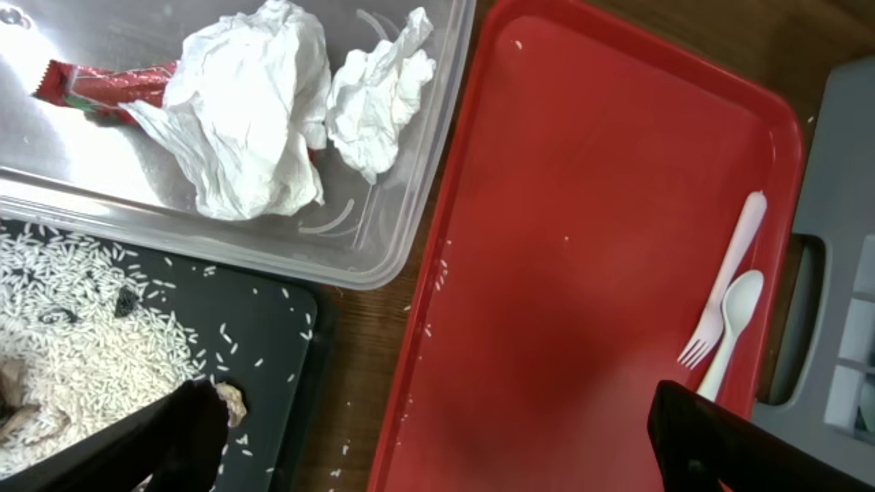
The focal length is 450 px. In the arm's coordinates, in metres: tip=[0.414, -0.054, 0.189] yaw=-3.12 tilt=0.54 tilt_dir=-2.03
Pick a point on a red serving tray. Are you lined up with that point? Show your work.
Red serving tray: at (621, 141)
Spot straight below the gripper: (354, 304)
Offset right in the picture ≈ 0.199 m
Offset up in the picture ≈ 0.121 m
Picture right, in the arm's axes = (cos(yaw), sin(yaw)) = (cos(-3.12), sin(-3.12)) = (-1.000, -0.022)
Picture up, in the arm's axes = (-sin(yaw), cos(yaw)) = (0.022, -1.000)
Move = offset right × picture right + offset up × picture up = 0.199 × (-1.000, -0.022) + 0.121 × (0.022, -1.000) = (-0.196, -0.125) m
Target = tip + move = (0.414, -0.054) + (-0.196, -0.125) = (0.218, -0.179) m
Distance to move = √((-0.196)² + (-0.125)²) = 0.232 m
Lined up (within 0.02 m)? 0.232 ≥ 0.02, so no
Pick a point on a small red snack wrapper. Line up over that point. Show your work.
Small red snack wrapper: at (84, 88)
Spot straight below the gripper: (354, 304)
Offset right in the picture ≈ -0.141 m
Offset up in the picture ≈ 0.115 m
Picture right, in the arm's axes = (cos(yaw), sin(yaw)) = (cos(-3.12), sin(-3.12)) = (-1.000, -0.022)
Picture up, in the arm's axes = (-sin(yaw), cos(yaw)) = (0.022, -1.000)
Move = offset right × picture right + offset up × picture up = -0.141 × (-1.000, -0.022) + 0.115 × (0.022, -1.000) = (0.144, -0.112) m
Target = tip + move = (0.414, -0.054) + (0.144, -0.112) = (0.558, -0.166) m
Distance to move = √(0.144² + (-0.112)²) = 0.182 m
Lined up to begin with (within 0.02 m)? 0.182 ≥ 0.02, so no
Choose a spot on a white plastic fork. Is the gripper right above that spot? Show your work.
White plastic fork: at (708, 328)
Spot straight below the gripper: (354, 304)
Offset right in the picture ≈ 0.278 m
Offset up in the picture ≈ -0.024 m
Picture right, in the arm's axes = (cos(yaw), sin(yaw)) = (cos(-3.12), sin(-3.12)) = (-1.000, -0.022)
Picture up, in the arm's axes = (-sin(yaw), cos(yaw)) = (0.022, -1.000)
Move = offset right × picture right + offset up × picture up = 0.278 × (-1.000, -0.022) + (-0.024) × (0.022, -1.000) = (-0.279, 0.018) m
Target = tip + move = (0.414, -0.054) + (-0.279, 0.018) = (0.135, -0.036) m
Distance to move = √((-0.279)² + 0.018²) = 0.280 m
Lined up (within 0.02 m)? 0.280 ≥ 0.02, so no
